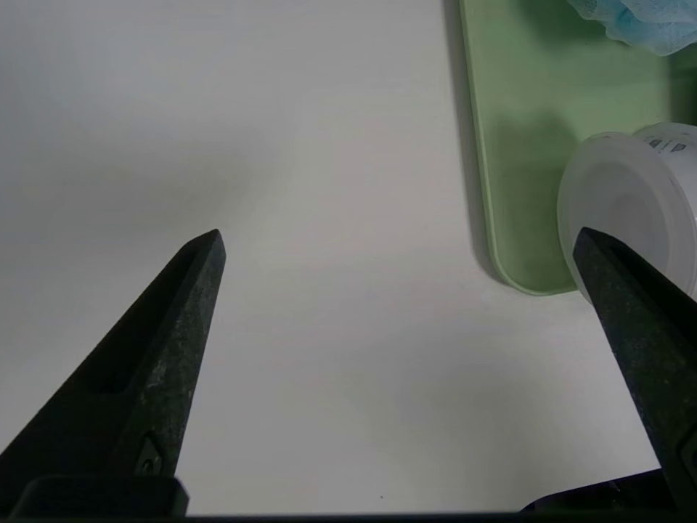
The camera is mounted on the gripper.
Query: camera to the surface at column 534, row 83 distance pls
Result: About 11 inches.
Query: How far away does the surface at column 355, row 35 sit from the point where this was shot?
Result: About 11 inches.
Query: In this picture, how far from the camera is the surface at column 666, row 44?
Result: About 9 inches.
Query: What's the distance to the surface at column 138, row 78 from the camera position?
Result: About 11 inches.
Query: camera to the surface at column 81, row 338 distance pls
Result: About 11 inches.
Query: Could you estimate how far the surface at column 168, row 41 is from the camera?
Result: About 11 inches.
